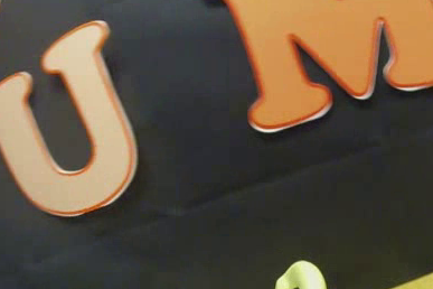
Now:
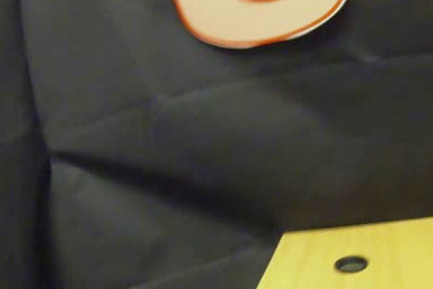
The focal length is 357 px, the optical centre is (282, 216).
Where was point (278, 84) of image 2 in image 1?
[112, 244]
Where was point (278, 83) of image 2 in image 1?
[112, 243]
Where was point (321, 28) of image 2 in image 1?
[126, 193]
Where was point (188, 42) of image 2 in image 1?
[32, 210]
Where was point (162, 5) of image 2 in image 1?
[3, 175]
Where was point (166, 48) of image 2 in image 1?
[18, 216]
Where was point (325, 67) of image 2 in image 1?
[140, 223]
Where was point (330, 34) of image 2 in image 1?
[137, 195]
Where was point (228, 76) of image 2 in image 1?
[72, 241]
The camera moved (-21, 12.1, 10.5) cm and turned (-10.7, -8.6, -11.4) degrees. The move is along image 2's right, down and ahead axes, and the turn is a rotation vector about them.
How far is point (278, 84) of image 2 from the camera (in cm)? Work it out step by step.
Match in image 1: (112, 244)
Lens distortion: too large to triangulate
Depth ~ 53.1 cm
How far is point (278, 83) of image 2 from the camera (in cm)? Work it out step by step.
Match in image 1: (112, 243)
Lens distortion: too large to triangulate
Depth ~ 53.0 cm
